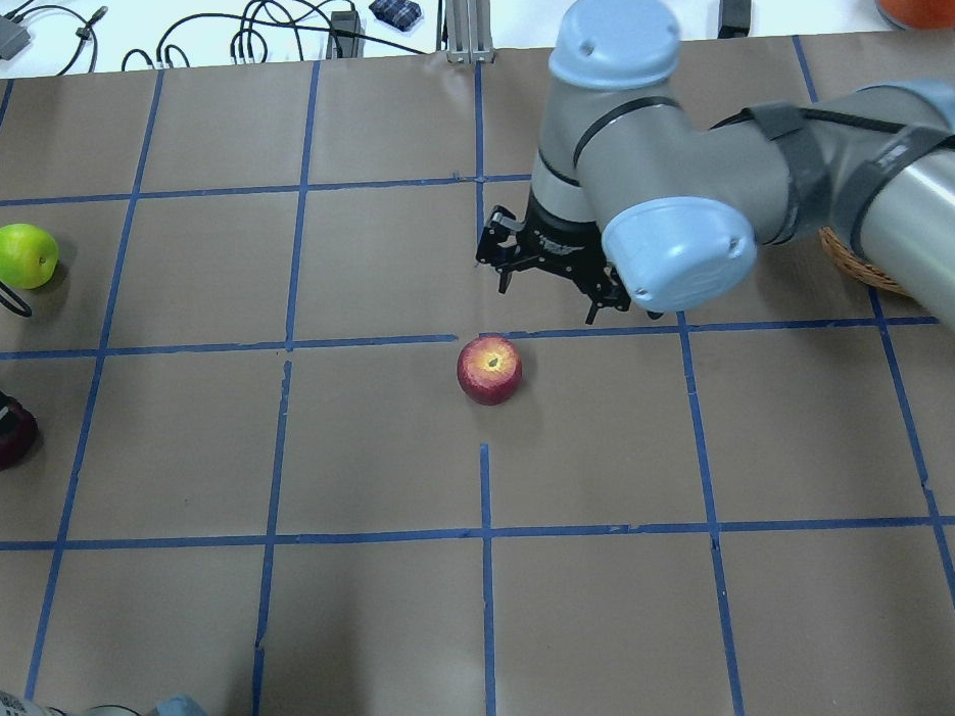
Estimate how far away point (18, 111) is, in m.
1.088
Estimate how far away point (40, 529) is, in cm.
81.3
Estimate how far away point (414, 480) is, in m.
0.816
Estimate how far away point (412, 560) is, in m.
0.775
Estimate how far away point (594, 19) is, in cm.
43.4
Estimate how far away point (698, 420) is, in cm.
82.7
